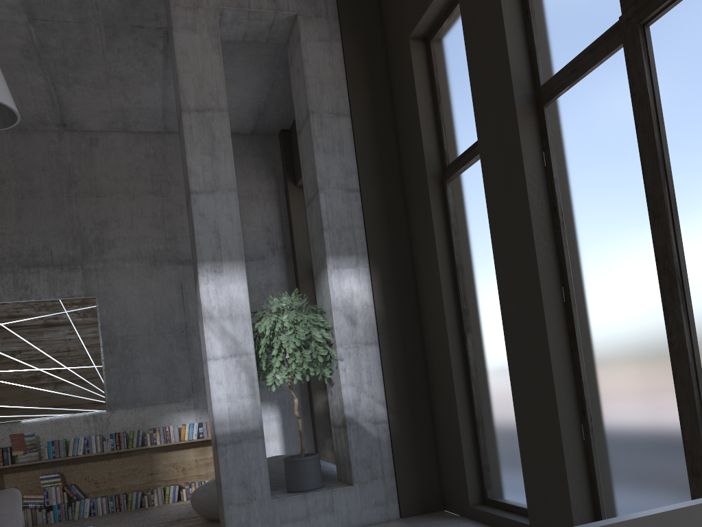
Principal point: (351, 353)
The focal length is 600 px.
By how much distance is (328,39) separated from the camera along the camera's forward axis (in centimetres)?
567

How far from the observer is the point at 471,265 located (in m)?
5.10

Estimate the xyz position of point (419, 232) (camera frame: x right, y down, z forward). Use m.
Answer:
(0.63, -1.12, 5.54)

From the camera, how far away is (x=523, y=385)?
13.8ft

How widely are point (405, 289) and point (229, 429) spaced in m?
2.07

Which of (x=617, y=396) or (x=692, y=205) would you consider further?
(x=617, y=396)

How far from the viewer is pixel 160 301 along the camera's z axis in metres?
8.27

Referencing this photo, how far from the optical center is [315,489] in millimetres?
5373

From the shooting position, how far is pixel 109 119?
7.93 metres

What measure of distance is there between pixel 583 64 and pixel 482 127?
896 mm

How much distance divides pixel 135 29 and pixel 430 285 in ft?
13.3

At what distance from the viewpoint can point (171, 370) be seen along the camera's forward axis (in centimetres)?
824

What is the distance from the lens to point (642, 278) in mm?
3370

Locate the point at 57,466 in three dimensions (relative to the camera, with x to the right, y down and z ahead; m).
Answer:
(-3.75, 1.44, 7.69)

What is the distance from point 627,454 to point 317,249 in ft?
10.9

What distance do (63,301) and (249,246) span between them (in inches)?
102

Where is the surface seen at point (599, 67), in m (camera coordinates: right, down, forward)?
(1.45, -1.68, 3.52)

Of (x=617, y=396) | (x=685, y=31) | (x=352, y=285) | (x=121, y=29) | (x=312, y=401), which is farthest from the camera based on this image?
(x=312, y=401)

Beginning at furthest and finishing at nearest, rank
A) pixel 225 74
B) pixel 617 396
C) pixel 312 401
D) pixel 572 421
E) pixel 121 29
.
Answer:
1. pixel 312 401
2. pixel 225 74
3. pixel 121 29
4. pixel 572 421
5. pixel 617 396

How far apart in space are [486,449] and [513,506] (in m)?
0.58

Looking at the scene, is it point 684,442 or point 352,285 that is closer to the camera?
point 684,442

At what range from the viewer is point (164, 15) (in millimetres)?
5984

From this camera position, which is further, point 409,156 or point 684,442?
point 409,156
